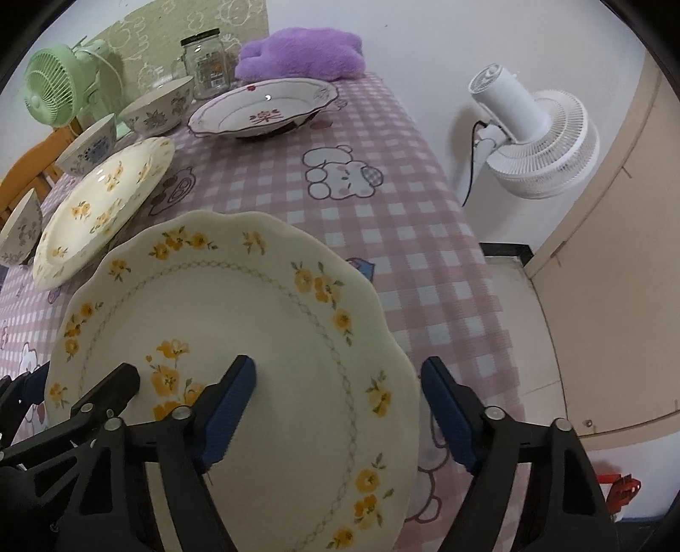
What distance separates the point at [280, 451] from the camera? Measure in cm. Round it. Number only.
Answer: 10
From where this photo was taken, how far away is the point at [177, 159]? Measure in cm. Round it. Number only.
Answer: 23
For this image, determine the depth of the point at [382, 413]. Measure in cm. Round it. Number only.
Answer: 9
Between the point at [164, 364] and the point at [558, 265], what's closest to the camera?
Answer: point at [164, 364]
distance camera the point at [242, 501]
Measure in cm. Round it. Number only.
Answer: 9
Could you work out the distance between the point at [354, 126] and the point at [280, 451]? Measure in cm. Round it. Number only.
Answer: 30
